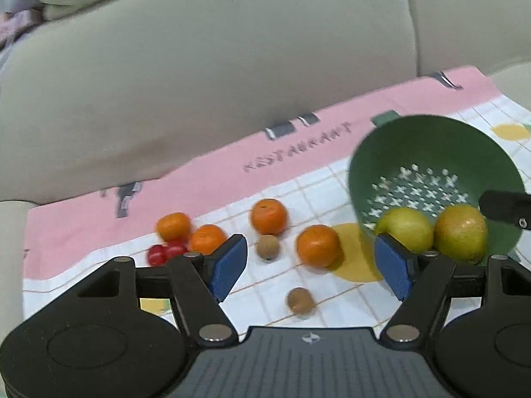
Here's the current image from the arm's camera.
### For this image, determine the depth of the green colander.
From the viewpoint of this photo, the green colander is 396 mm away.

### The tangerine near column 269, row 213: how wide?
For the tangerine near column 269, row 213, the width is 42 mm.

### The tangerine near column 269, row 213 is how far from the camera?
The depth at the tangerine near column 269, row 213 is 346 mm.

